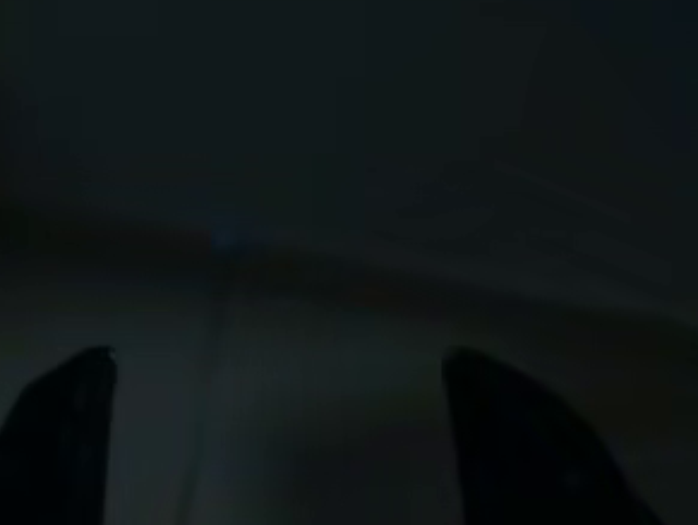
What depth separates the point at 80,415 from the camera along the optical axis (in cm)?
9.2

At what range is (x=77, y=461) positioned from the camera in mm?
85

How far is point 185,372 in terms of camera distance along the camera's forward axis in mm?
680

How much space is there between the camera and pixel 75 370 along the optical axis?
3.76 inches

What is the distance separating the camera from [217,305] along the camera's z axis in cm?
70.0
